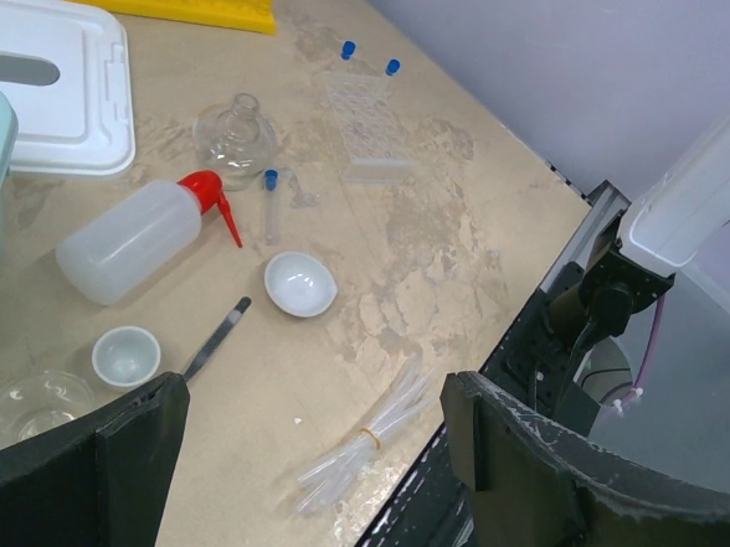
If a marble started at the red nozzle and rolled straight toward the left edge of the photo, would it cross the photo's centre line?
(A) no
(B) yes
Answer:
(A) no
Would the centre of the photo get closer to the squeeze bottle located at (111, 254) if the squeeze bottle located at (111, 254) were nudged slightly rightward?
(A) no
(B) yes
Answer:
(B) yes
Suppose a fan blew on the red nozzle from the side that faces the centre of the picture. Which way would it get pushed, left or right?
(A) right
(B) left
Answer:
(B) left
